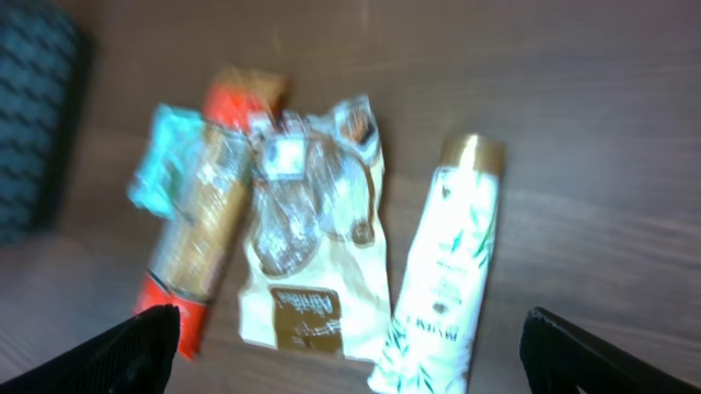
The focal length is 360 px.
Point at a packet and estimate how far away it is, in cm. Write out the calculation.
Pixel: (314, 291)
Opposite edges: (314, 116), (314, 350)
Size in pixels = 350 - 116 = 234 px
Physical size ~ 22.2 cm
Depth = focal length * physical size / size in pixels = 360 * 22.2 / 234 = 34.2 cm
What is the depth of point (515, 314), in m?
0.270
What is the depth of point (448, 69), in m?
0.321
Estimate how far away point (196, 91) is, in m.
0.450
